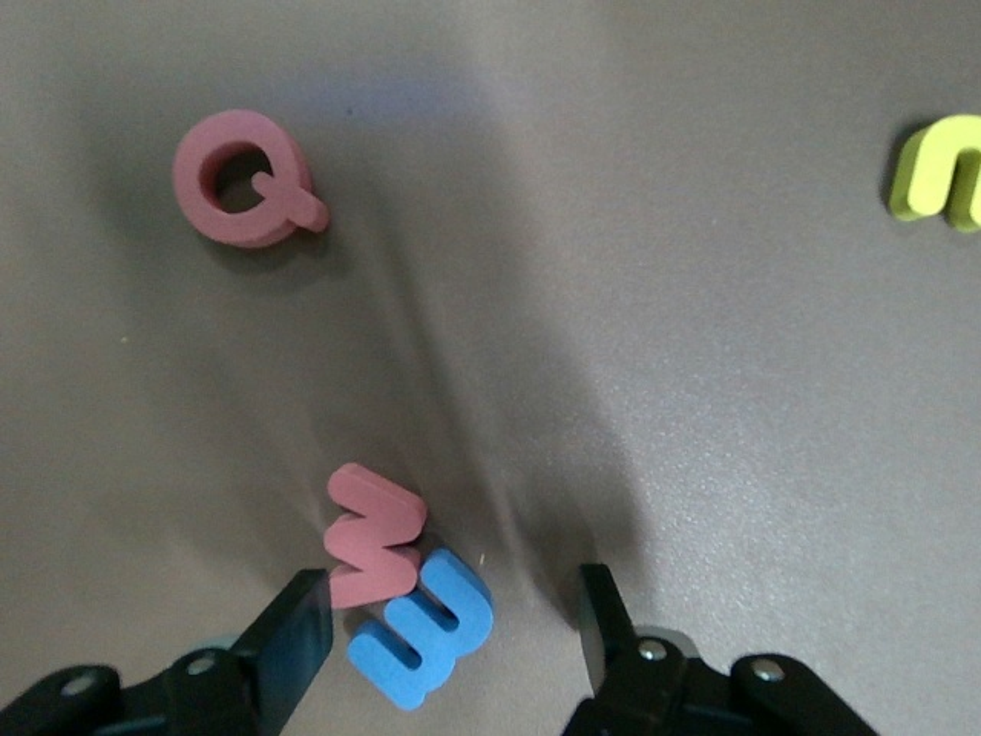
<question>A lid slides in horizontally and hides the red w-shaped letter seen at (371, 535) only after hiding the yellow letter seen at (944, 170). From which side of the image does it enter: right or left?</question>
<answer>right</answer>
<question>Which has less clearance from the photo's top edge, the yellow letter seen at (944, 170) or the red w-shaped letter seen at (371, 535)?</question>
<answer>the yellow letter</answer>
<question>If I tell someone standing where the camera is to look right of the yellow letter seen at (944, 170) to find the red w-shaped letter seen at (371, 535), is that correct advice?</question>
<answer>no</answer>
